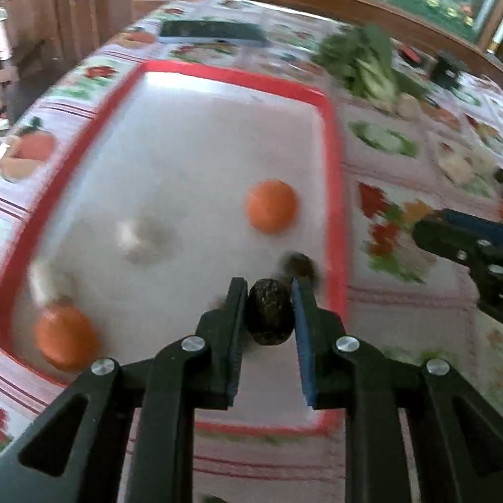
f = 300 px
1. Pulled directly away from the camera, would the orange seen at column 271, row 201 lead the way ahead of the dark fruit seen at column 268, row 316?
yes
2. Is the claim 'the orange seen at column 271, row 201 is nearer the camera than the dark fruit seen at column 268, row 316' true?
no
